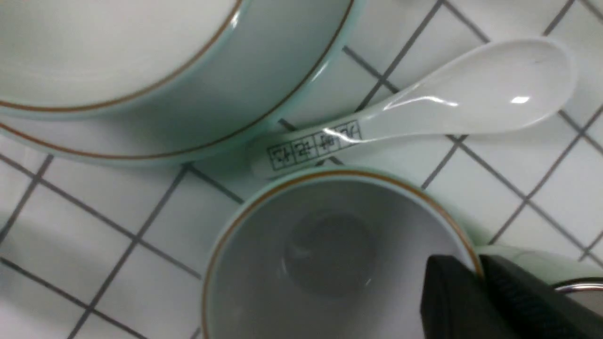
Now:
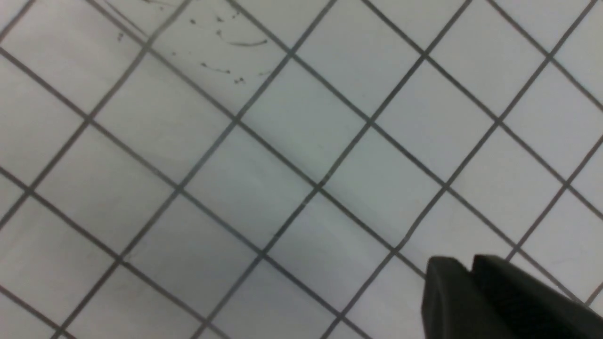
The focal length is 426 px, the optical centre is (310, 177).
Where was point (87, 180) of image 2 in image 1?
out of view
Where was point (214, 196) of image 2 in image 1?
out of view
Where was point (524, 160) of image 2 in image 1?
out of view
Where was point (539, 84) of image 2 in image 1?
out of view
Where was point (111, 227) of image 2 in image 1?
out of view
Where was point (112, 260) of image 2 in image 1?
out of view
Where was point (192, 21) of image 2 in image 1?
out of view
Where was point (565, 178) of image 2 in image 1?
out of view
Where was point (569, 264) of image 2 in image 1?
out of view
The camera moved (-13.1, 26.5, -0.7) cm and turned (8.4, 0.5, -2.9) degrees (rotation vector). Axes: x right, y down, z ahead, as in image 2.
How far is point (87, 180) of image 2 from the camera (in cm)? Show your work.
Match in image 1: out of view, so can't triangulate
Depth ≈ 18.6 cm
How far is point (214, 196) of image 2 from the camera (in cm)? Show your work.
Match in image 1: out of view, so can't triangulate
Depth ≈ 19.3 cm
